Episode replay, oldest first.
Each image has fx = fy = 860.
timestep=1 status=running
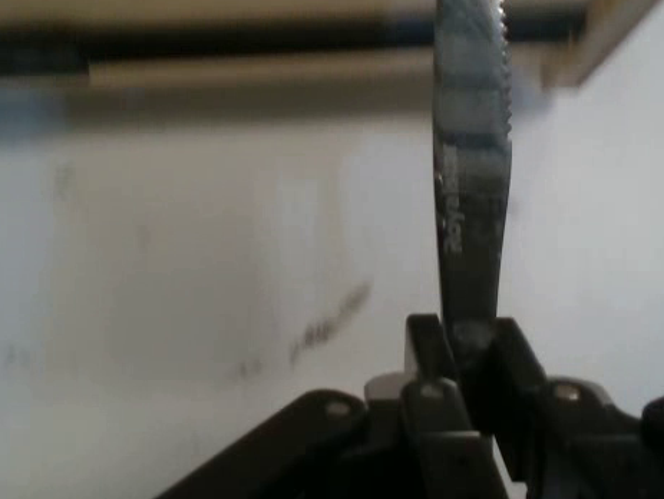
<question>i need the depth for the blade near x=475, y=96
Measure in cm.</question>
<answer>16.4</answer>
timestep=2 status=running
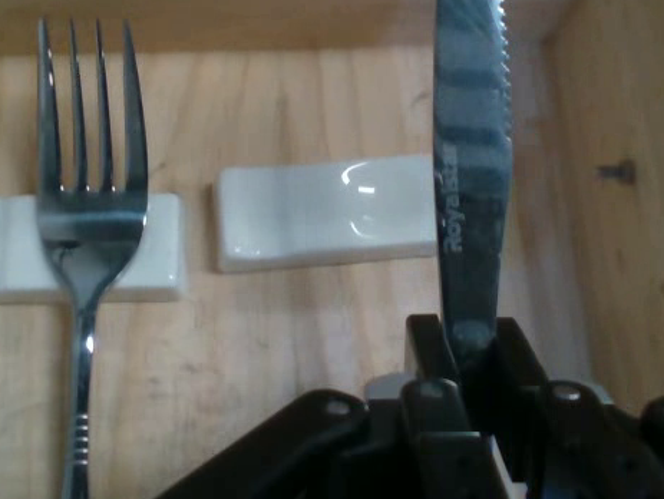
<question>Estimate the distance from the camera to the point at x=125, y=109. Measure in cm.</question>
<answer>28.3</answer>
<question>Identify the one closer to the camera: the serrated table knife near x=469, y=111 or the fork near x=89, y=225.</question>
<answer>serrated table knife</answer>
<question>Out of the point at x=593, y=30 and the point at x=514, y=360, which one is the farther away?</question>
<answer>point at x=593, y=30</answer>
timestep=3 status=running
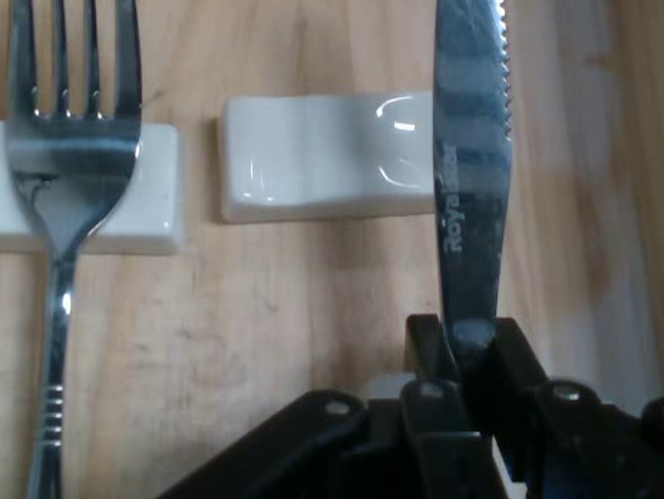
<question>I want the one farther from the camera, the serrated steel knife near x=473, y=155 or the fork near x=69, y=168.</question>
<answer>fork</answer>
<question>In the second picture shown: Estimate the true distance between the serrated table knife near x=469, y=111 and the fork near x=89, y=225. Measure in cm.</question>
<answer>14.5</answer>
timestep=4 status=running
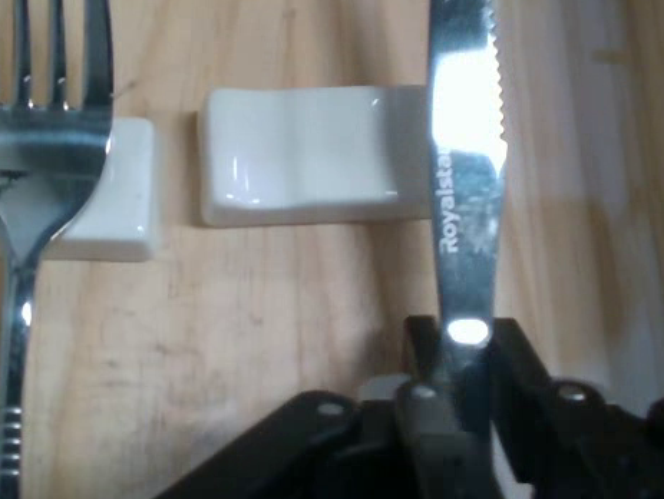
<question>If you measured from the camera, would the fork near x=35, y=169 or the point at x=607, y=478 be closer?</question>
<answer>point at x=607, y=478</answer>
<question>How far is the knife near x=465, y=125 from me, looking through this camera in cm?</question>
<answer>18.0</answer>
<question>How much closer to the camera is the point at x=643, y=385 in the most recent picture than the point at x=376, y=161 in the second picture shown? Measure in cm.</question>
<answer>6.0</answer>
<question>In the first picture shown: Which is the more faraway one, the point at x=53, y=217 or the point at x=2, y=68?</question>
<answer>point at x=53, y=217</answer>
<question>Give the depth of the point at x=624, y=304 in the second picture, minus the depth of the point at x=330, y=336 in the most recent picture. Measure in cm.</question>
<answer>5.7</answer>
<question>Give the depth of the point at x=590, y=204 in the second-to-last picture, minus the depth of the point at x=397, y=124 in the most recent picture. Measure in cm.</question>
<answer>3.7</answer>
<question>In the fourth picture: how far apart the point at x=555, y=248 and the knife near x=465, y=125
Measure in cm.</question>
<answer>6.9</answer>
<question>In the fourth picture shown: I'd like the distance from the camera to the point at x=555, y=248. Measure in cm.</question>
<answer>23.5</answer>
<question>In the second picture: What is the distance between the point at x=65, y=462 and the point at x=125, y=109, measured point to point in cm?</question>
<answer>11.3</answer>
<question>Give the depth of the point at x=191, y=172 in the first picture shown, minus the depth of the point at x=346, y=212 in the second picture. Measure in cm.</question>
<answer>8.0</answer>
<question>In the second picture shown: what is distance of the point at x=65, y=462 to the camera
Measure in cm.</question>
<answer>26.1</answer>
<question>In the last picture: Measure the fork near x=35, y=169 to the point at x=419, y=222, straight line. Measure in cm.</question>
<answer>9.8</answer>
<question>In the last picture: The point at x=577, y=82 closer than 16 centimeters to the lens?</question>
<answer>No</answer>
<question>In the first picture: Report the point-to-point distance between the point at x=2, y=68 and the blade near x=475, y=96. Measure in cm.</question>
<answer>20.5</answer>
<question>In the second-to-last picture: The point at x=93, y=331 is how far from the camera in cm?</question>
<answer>23.2</answer>
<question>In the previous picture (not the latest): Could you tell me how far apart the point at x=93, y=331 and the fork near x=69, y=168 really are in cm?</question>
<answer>4.5</answer>
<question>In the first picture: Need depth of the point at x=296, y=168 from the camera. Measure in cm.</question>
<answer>36.6</answer>
